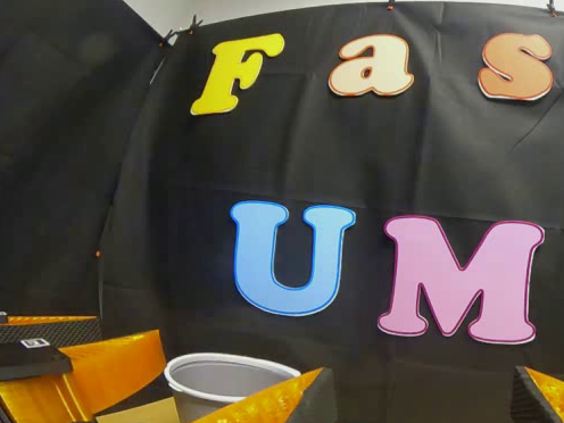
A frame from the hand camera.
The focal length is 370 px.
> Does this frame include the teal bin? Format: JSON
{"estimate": false}
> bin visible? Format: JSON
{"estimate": true}
